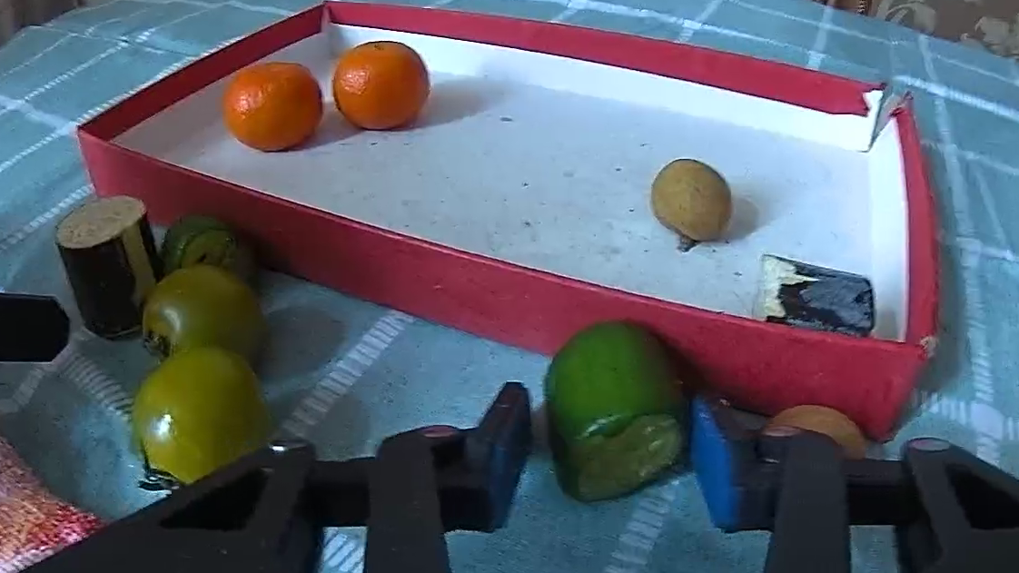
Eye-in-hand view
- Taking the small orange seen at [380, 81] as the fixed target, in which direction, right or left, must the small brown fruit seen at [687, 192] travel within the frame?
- Left
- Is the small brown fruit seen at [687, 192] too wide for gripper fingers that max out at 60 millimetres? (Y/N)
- N
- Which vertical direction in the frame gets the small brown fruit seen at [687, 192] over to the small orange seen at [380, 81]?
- Up
